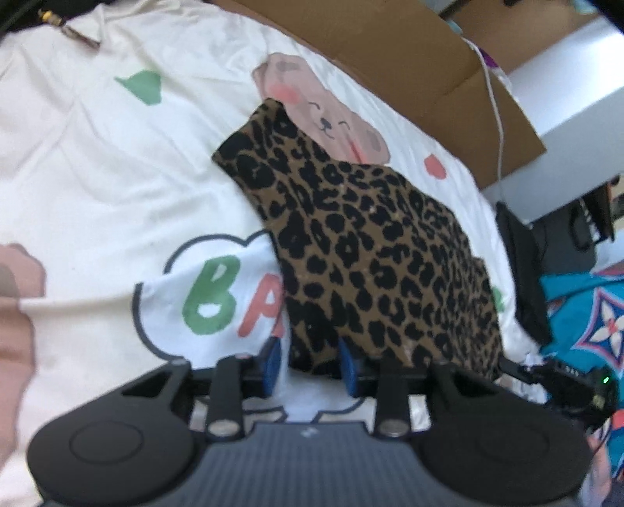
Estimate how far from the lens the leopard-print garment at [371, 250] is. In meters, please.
0.21
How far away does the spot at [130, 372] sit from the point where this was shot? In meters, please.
0.11
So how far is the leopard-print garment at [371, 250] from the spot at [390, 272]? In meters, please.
0.02
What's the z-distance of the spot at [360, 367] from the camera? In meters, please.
0.10
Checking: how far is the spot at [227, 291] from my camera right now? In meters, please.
0.15
